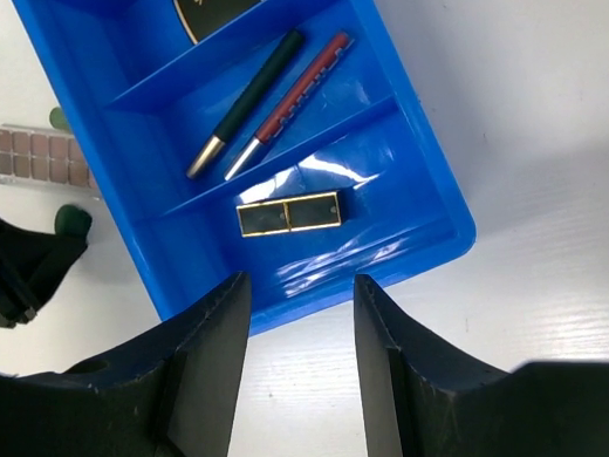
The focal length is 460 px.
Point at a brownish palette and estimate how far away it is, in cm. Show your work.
Pixel: (28, 156)
Opposite edges: (40, 184), (47, 130)
Apparent size = sqrt((47 - 40)^2 + (184 - 130)^2) = 54 px
Physical size ≈ 4.9 cm
Depth = focal length * physical size / apparent size = 460 * 4.9 / 54 = 41.7 cm
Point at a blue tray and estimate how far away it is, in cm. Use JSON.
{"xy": [142, 93], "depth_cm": 30.6}
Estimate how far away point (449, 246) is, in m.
0.232
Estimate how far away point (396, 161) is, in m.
0.309
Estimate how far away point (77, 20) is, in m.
0.316
